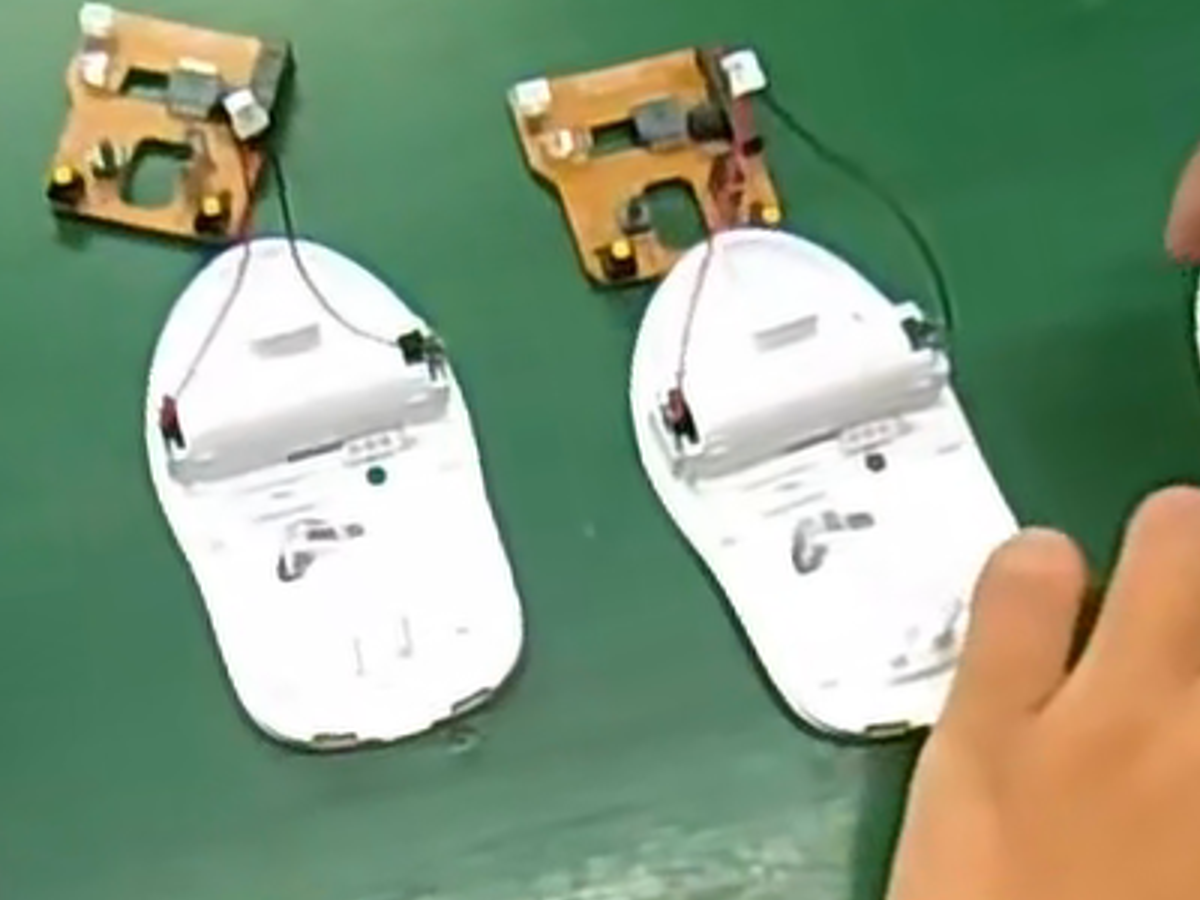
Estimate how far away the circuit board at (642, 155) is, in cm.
39.3
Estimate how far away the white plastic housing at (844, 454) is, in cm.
36.1
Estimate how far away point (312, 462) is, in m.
0.348
